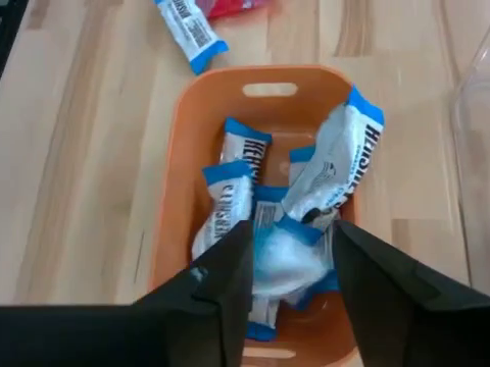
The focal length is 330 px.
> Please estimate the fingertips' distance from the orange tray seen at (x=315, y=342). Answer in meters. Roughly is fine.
0.08 metres
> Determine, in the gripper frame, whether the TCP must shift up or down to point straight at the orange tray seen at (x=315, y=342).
down
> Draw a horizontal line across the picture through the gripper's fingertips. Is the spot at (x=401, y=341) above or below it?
below
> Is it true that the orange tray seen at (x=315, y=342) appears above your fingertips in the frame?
no
